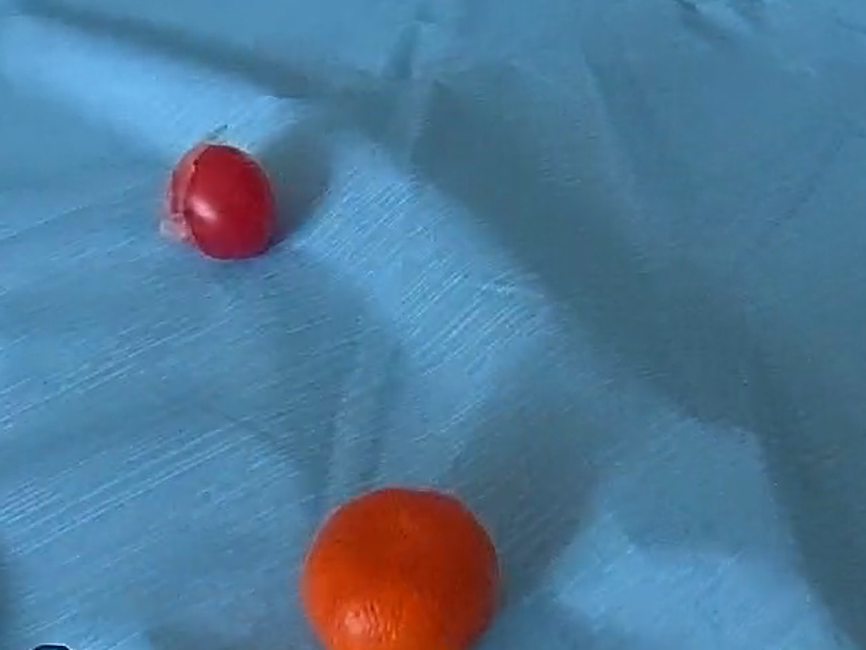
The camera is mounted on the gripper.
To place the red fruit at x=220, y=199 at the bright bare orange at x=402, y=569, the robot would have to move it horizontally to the right in the image.
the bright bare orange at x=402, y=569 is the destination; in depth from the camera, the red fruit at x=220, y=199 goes closer
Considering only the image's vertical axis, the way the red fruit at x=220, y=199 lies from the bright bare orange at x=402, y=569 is up.
